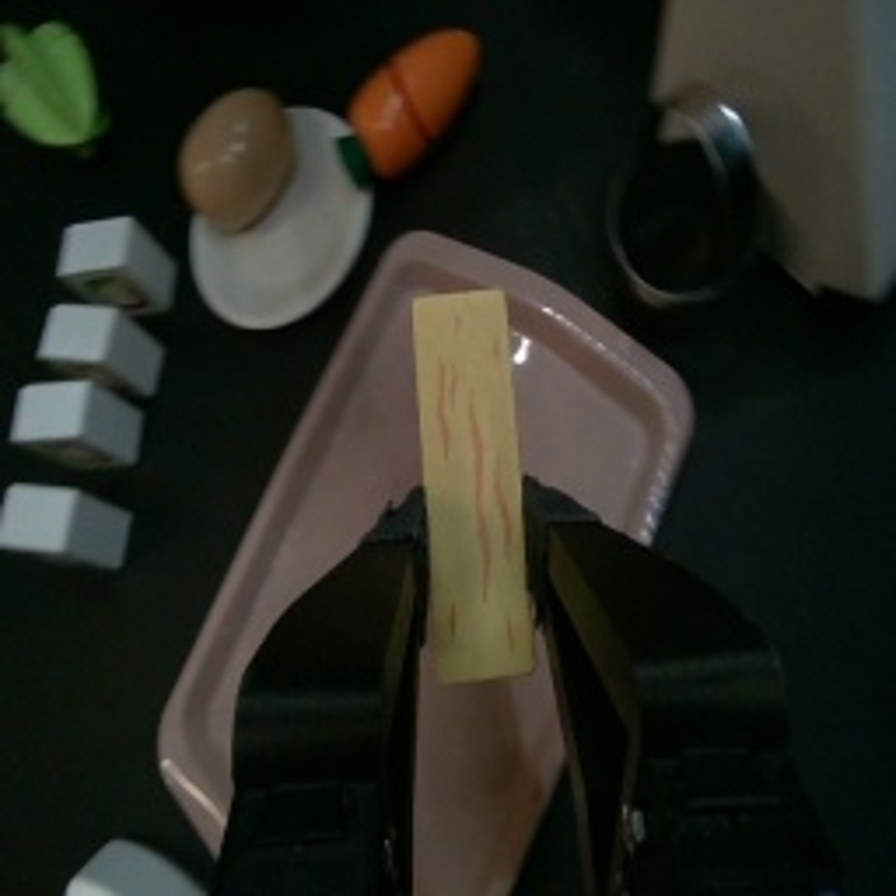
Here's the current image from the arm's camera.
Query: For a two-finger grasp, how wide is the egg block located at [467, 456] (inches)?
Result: 0.9 inches
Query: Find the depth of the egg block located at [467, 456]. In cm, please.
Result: 12.9 centimetres
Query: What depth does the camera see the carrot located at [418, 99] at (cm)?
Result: 26.4 centimetres
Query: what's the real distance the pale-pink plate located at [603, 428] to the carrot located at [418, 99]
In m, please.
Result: 0.148 metres
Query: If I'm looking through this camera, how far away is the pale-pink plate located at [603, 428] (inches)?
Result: 9.2 inches
